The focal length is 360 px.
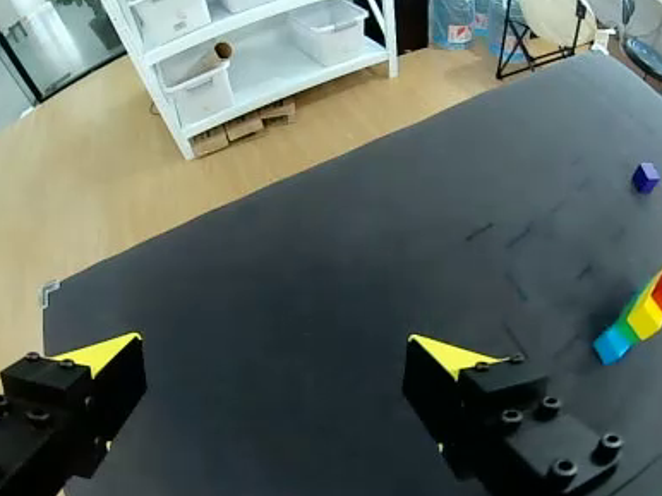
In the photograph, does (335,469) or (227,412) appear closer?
(335,469)

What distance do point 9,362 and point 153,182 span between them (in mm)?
1088

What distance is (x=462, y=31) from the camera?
1.675 meters

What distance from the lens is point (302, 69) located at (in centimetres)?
152.1

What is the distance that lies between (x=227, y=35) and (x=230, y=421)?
1.805 metres

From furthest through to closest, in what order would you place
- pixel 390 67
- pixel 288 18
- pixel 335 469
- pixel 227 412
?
pixel 390 67
pixel 288 18
pixel 227 412
pixel 335 469

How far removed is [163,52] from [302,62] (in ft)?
2.254

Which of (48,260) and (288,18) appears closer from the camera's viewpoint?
(48,260)

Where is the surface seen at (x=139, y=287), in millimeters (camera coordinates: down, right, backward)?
(51, -223, -382)

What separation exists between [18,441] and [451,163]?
1.541 feet

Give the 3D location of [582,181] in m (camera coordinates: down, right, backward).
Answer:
(-0.077, 0.349, -0.401)

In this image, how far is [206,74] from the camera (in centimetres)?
123.7

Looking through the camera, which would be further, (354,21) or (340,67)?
(340,67)

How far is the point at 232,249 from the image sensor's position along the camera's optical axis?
40.0cm

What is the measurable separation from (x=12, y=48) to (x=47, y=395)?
3.230 meters

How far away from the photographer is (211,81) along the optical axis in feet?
4.262

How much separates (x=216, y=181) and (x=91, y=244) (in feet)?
2.086

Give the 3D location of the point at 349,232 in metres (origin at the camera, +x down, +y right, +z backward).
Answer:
(-0.017, 0.020, -0.399)

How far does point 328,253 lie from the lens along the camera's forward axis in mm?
388

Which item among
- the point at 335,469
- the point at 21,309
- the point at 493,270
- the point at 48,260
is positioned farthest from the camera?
the point at 48,260

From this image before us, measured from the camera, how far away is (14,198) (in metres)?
1.536

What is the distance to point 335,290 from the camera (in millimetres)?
365

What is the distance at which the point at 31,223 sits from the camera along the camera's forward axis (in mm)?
1411
